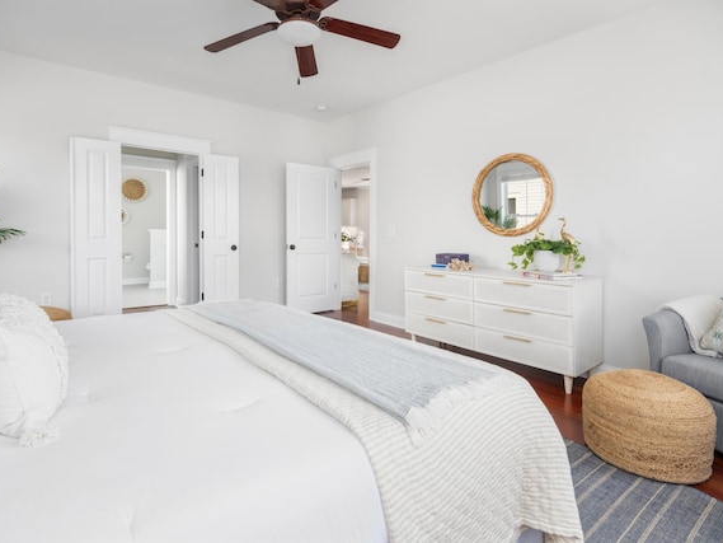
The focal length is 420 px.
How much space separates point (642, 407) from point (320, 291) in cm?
412

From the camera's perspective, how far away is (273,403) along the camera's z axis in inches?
43.3

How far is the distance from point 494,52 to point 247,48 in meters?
2.12

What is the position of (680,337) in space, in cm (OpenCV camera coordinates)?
(173, 36, 231)

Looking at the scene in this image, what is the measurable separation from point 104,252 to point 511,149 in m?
3.98

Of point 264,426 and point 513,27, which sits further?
point 513,27

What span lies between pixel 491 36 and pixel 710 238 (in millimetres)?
2126

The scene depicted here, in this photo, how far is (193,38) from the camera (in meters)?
3.33

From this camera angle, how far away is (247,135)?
5093mm

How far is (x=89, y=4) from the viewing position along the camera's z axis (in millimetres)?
2812

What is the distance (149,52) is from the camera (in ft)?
11.7

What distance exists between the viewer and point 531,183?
3.60 metres

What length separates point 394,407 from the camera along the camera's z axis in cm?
103

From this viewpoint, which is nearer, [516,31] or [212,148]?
[516,31]

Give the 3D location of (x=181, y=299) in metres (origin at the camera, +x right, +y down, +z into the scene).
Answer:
(-2.56, 0.40, 5.83)

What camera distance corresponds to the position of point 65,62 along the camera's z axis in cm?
381

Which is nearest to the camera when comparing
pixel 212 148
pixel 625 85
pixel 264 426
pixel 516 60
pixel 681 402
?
pixel 264 426

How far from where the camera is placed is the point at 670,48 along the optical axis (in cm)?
283

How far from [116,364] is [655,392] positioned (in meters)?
2.25

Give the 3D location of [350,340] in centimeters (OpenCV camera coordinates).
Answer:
(-5, 28, 167)

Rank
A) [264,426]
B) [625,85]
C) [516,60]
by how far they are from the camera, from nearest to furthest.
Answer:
[264,426] < [625,85] < [516,60]

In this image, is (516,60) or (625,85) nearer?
(625,85)

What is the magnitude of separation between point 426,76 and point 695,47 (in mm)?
2123
